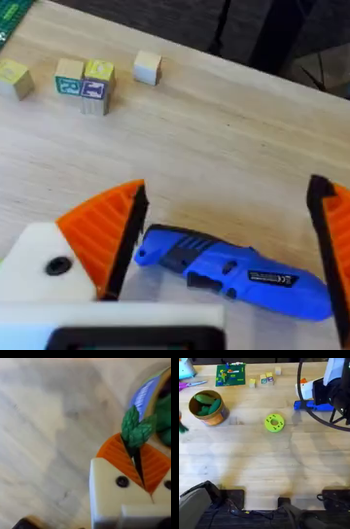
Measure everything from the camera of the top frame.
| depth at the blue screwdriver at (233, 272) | 12.9 in. |
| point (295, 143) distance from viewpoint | 18.2 in. |
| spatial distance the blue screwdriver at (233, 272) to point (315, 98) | 12.3 in. |
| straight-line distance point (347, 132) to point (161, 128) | 10.4 in. |
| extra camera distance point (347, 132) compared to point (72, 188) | 3.5 in. |
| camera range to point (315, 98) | 19.9 in. |
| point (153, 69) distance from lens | 18.0 in. |
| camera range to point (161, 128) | 17.6 in. |
